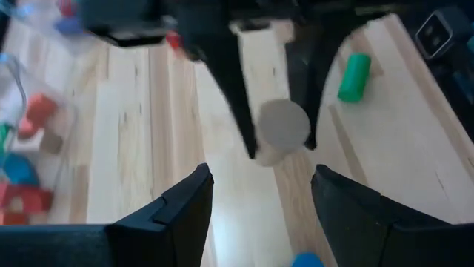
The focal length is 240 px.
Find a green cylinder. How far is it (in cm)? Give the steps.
Location: (351, 88)
Endpoints: (347, 102), (362, 54)
Size in the image = √((362 - 347)² + (102 - 54)²) = 50 px
True size ≈ 6.4 cm
Depth = focal length × true size / size in the image = 240 × 6.4 / 50 = 30.7 cm
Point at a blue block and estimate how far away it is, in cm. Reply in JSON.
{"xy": [18, 169], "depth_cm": 34.5}
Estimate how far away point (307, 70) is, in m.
0.151
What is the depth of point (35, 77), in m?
0.443
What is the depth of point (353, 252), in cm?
7.4
